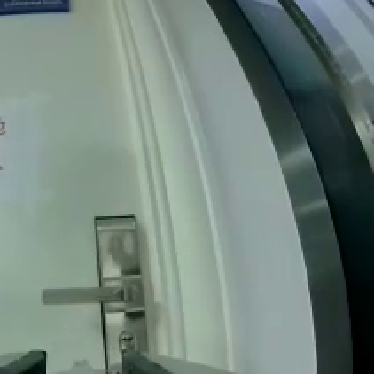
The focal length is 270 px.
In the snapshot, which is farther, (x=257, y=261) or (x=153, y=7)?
(x=153, y=7)

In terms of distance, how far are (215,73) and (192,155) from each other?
26.0cm

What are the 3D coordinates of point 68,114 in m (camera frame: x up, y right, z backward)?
(0.146, -0.215, -0.474)

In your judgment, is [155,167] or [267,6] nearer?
[155,167]

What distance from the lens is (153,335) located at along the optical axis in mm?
372

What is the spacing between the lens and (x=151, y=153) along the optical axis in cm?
46.9

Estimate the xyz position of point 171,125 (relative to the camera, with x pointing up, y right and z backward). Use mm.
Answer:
(111, -25, -495)

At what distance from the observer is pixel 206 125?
21.19 inches

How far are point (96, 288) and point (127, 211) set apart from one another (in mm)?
137

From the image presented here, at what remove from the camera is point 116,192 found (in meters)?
0.449

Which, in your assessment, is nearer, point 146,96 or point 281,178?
point 146,96

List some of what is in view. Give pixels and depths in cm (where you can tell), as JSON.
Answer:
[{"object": "small keyhole", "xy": [128, 346]}, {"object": "plate", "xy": [116, 263], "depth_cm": 39.7}]

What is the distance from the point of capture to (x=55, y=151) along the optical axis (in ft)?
1.422

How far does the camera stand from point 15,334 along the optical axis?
0.294 m

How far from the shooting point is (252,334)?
41.2 centimetres

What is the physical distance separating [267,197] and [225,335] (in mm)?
263

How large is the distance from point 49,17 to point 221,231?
646 millimetres

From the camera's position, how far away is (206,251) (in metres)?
0.417
